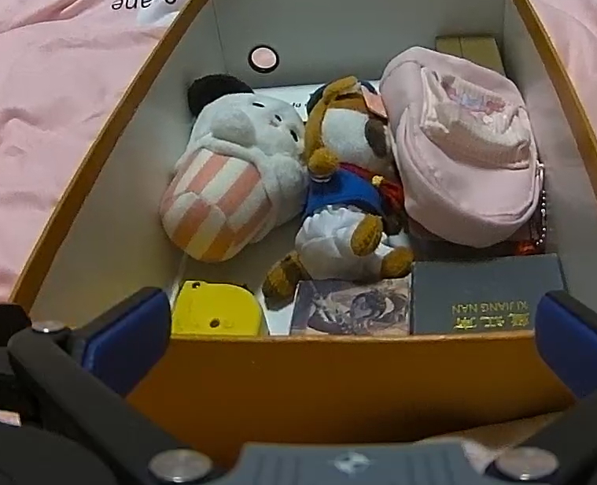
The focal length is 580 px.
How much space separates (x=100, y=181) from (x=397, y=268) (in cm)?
15.0

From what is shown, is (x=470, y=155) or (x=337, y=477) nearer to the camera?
(x=337, y=477)

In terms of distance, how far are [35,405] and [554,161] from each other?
25.8cm

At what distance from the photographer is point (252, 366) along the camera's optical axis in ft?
0.647

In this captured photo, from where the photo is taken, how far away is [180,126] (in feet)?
1.138

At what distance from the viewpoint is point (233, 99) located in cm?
33.5

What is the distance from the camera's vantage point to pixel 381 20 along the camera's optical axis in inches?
15.40

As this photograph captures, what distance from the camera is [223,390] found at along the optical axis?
20.9 cm

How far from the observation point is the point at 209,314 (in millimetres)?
302

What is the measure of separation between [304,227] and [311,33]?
0.557ft

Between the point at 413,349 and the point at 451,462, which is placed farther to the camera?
the point at 413,349

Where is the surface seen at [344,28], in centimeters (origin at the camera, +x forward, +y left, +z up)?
(39.6, -3.2, 15.1)

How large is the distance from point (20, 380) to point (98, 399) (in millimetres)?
20

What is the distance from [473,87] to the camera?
1.014 ft

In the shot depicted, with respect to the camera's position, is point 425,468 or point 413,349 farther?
point 413,349

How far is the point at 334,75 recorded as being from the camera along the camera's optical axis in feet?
1.378

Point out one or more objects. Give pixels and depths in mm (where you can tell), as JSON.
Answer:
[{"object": "brown bear", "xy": [342, 192], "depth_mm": 301}, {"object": "pink-and-white striped plush", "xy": [216, 198], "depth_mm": 304}, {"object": "orange box", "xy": [366, 372]}, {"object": "black box", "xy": [484, 294], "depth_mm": 262}, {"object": "pink pouch", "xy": [463, 152], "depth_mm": 281}]

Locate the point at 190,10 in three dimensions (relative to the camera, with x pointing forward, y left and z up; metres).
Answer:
(0.360, 0.073, 0.149)
